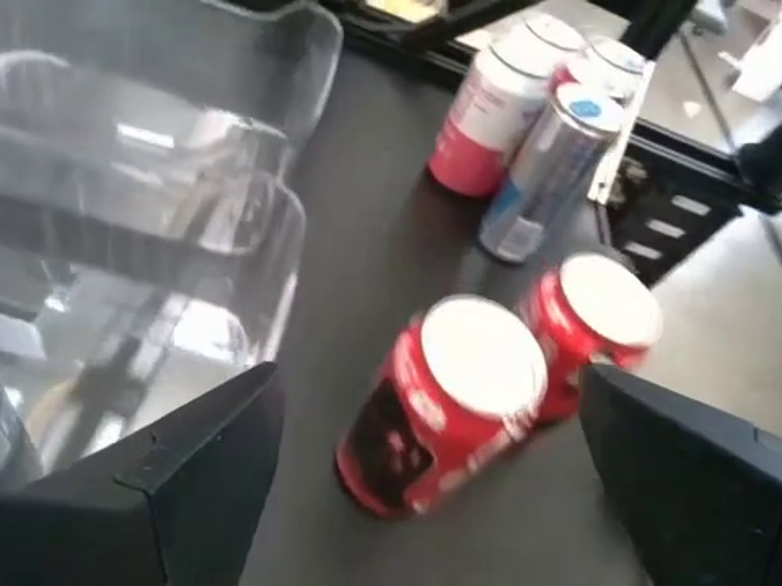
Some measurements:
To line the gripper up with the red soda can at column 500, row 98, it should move 3 inches right and 2 inches up.
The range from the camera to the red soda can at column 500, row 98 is 16 inches.
